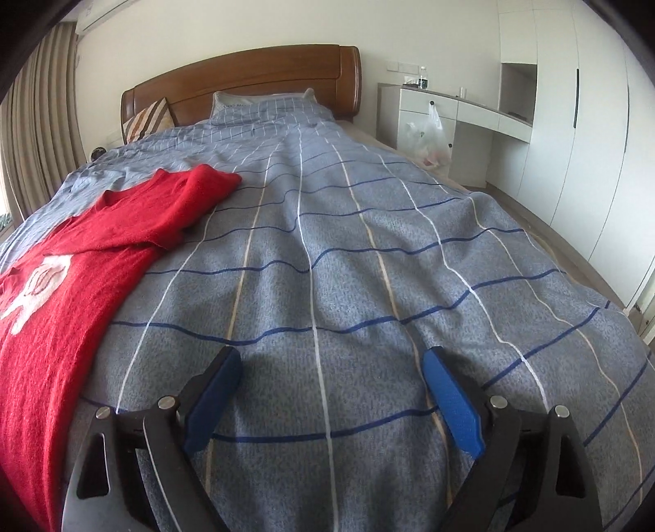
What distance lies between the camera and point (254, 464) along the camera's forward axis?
68mm

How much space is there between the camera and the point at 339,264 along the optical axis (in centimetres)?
14.3

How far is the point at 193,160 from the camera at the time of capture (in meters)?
0.441

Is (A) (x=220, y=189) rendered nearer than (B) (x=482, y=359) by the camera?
No

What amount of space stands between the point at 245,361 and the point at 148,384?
0.163ft

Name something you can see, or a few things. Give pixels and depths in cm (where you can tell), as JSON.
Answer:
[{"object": "sweater", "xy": [69, 286]}, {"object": "wooden headboard", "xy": [245, 85], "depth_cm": 120.9}, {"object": "grey-blue checked bedspread", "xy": [368, 266], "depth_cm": 14.4}, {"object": "white desk", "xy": [450, 114], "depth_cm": 117.8}]

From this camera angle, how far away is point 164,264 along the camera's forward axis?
0.519ft

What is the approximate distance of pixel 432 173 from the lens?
268 mm

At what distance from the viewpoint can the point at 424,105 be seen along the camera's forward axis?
1.151 metres

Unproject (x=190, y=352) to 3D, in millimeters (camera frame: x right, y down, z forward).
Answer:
(-67, 34, 104)

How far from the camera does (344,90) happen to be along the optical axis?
1327mm

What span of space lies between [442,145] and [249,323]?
5.293 ft

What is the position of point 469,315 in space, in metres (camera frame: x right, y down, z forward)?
(0.067, 0.017, 0.108)

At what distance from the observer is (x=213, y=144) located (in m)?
0.629

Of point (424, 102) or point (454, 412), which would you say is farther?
point (424, 102)

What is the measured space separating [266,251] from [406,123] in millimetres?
1480

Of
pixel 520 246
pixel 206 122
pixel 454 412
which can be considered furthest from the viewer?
pixel 206 122

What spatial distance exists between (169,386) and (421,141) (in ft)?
5.202
